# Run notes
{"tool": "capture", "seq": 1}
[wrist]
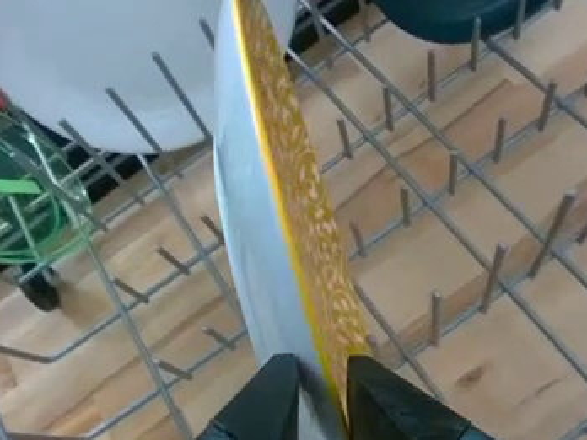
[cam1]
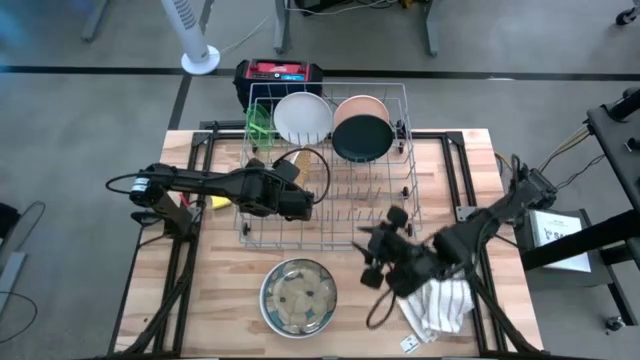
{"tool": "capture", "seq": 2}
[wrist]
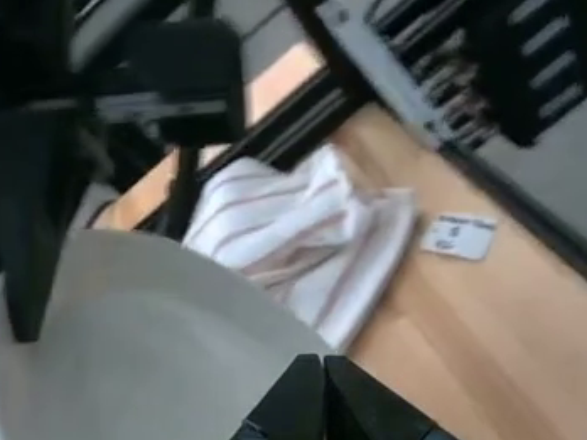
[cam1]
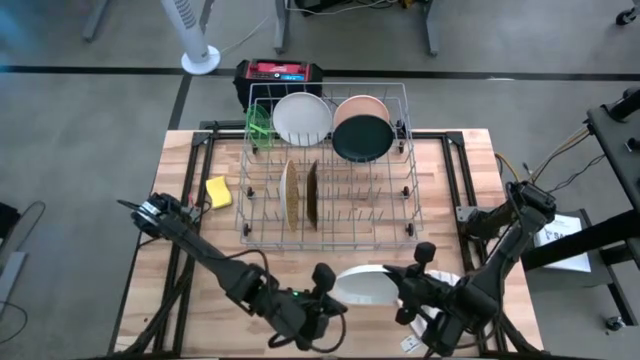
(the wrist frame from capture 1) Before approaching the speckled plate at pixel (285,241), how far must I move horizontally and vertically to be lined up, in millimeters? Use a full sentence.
The planar move that aligns the end effector with the speckled plate at pixel (285,241) is 8 millimeters left and 27 millimeters up.
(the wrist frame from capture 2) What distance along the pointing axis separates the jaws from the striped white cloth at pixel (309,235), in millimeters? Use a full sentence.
The gripper's remaining advance to be level with the striped white cloth at pixel (309,235) is 309 millimeters.
